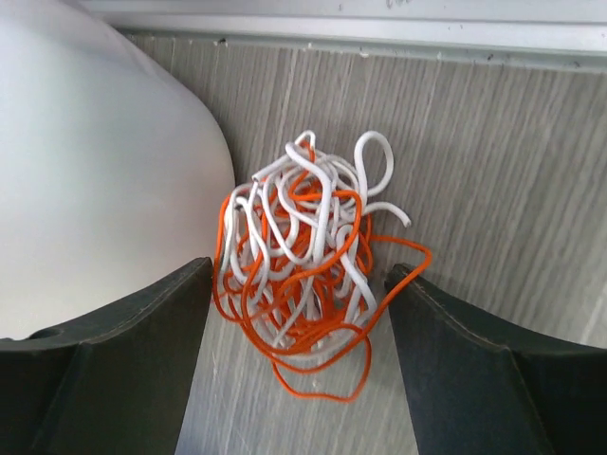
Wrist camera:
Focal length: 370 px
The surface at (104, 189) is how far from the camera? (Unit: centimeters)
around 12.3cm
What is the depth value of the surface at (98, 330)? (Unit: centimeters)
around 7.9cm
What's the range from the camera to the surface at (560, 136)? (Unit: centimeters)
around 11.8cm
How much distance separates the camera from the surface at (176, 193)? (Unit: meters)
around 0.148m
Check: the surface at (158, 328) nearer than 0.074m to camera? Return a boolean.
false
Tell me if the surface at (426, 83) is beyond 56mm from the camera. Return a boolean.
true
